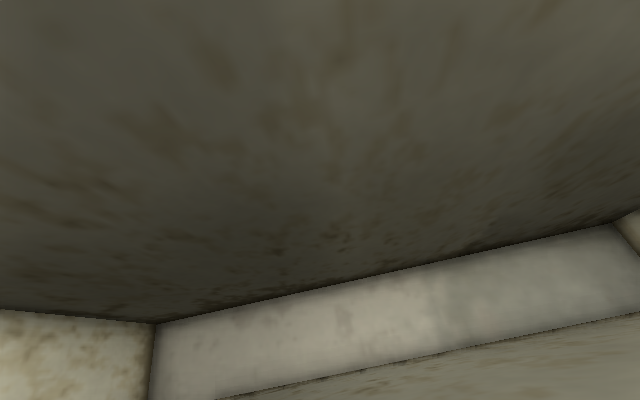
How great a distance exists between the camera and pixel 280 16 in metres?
0.08

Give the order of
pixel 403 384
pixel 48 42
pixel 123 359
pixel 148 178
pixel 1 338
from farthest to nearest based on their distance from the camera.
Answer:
pixel 123 359 > pixel 1 338 > pixel 403 384 > pixel 148 178 > pixel 48 42

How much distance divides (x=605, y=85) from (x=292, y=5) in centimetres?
16.9

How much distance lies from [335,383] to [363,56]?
289mm

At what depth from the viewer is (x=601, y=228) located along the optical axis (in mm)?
406

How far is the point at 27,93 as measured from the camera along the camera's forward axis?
8.9cm

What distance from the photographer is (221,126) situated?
11.6 cm

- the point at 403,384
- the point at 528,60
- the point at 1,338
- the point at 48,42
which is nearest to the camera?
the point at 48,42

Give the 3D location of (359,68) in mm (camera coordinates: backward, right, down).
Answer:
(-104, 16, -52)

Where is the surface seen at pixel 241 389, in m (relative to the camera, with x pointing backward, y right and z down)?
(-0.377, -0.113, 0.273)

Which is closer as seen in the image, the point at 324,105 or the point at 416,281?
the point at 324,105

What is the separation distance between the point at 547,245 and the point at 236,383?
0.51m

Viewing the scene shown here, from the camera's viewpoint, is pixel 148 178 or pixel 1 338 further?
pixel 1 338

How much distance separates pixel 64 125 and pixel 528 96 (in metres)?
0.21

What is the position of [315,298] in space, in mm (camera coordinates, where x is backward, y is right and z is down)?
(-422, -7, 159)

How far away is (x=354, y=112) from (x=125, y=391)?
1.568ft

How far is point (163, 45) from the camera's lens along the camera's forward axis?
3.32 inches

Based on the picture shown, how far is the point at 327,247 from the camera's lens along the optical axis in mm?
272

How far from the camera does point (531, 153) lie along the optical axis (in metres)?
0.18

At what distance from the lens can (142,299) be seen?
0.31 metres

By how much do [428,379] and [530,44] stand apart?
196 millimetres

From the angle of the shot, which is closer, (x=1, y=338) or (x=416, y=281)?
(x=1, y=338)

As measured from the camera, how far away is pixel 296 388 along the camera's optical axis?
0.29m
